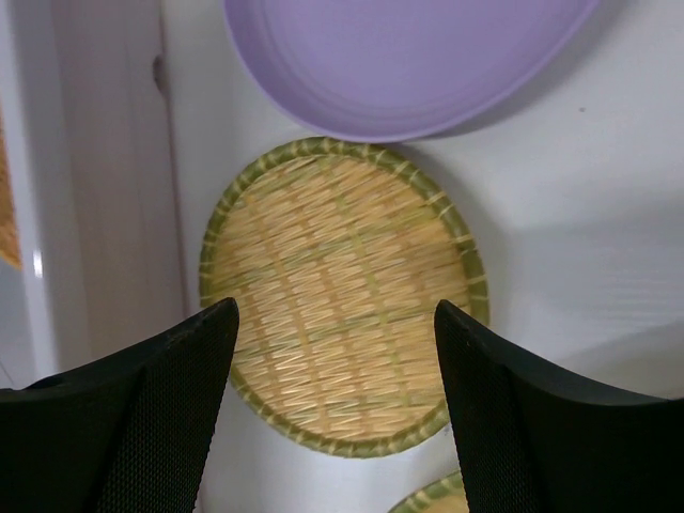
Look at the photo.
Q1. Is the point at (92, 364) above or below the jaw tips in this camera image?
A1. below

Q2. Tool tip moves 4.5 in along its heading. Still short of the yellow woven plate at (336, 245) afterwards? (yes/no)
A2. no

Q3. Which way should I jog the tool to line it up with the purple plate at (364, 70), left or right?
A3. right

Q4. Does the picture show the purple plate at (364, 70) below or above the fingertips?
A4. above

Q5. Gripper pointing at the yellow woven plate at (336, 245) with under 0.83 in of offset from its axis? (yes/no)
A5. no

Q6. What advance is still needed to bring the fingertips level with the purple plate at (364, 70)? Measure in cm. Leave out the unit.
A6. 13.3

